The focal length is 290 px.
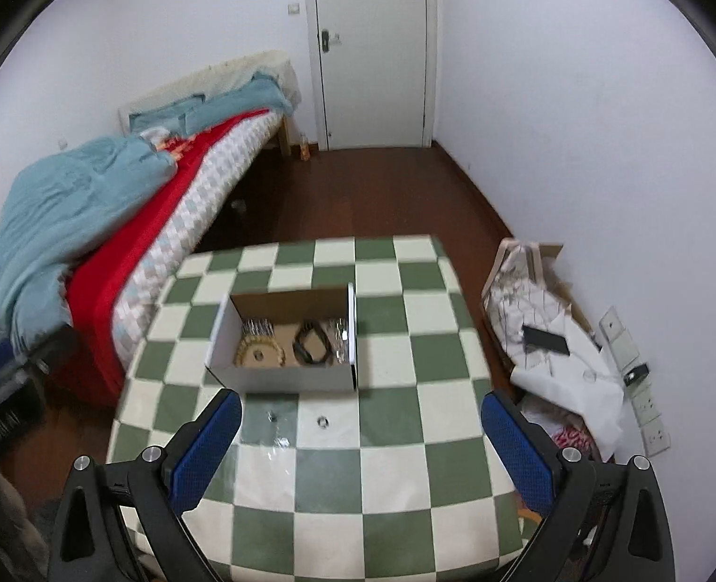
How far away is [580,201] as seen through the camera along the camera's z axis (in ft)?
2.27

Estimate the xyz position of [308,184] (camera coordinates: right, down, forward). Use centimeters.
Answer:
(-31.5, -67.7, 173.6)

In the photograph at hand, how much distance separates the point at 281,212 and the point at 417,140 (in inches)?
54.68

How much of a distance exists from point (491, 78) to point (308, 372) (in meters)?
1.55

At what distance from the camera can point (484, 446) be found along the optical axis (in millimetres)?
286

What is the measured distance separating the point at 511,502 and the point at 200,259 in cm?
67.9

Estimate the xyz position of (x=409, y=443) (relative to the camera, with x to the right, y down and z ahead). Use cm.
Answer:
(6.0, 17.5, 29.8)

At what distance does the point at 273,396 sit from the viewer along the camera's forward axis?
34.6 centimetres

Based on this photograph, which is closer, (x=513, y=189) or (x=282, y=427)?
(x=282, y=427)

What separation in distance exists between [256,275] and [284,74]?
1.92 metres

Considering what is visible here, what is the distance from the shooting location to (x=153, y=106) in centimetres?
154.9

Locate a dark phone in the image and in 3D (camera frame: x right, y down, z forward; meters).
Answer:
(543, 340), at (0.489, 0.124, 0.642)

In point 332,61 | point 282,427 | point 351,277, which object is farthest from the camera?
point 332,61

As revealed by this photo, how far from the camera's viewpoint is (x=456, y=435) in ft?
0.98

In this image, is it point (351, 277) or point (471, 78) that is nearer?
point (351, 277)

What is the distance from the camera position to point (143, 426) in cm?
30.1

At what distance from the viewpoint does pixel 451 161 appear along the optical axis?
6.065 ft

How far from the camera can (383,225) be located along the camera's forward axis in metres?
1.37
